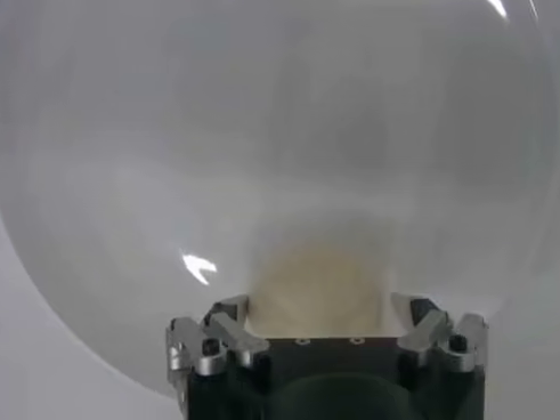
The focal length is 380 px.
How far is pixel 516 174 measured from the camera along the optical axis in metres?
0.221

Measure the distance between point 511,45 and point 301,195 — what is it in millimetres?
148

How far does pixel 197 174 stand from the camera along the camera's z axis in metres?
0.228

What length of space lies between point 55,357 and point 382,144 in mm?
244

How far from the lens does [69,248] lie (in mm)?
227

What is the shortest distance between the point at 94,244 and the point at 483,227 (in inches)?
9.35

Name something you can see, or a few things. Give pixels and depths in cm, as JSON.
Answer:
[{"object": "white plate", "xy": [280, 137], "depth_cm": 22.5}]

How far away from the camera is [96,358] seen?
23.6 cm

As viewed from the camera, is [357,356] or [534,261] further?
[534,261]

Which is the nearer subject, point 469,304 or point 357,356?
point 357,356

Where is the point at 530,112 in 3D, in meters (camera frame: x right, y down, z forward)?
(0.149, -0.058, 0.214)

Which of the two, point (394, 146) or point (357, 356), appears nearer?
point (357, 356)

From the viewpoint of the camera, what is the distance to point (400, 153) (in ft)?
0.742

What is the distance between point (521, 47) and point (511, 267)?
0.431 ft

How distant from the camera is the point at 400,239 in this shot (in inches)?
9.16

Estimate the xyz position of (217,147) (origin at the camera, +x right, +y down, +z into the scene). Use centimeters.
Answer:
(-3.7, -3.7, 22.6)

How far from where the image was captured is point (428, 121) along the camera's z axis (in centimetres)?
22.3

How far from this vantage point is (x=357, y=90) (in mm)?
221
